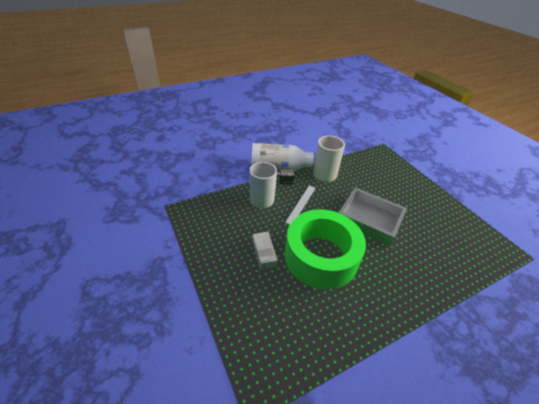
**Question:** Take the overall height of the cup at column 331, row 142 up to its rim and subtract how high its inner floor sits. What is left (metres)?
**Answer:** 0.07

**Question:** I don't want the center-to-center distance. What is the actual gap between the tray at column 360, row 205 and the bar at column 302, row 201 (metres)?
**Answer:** 0.06

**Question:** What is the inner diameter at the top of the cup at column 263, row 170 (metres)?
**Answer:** 0.04

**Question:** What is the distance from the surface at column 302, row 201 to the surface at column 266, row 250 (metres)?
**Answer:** 0.14

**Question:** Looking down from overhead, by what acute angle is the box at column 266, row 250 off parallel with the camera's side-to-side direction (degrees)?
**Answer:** 76

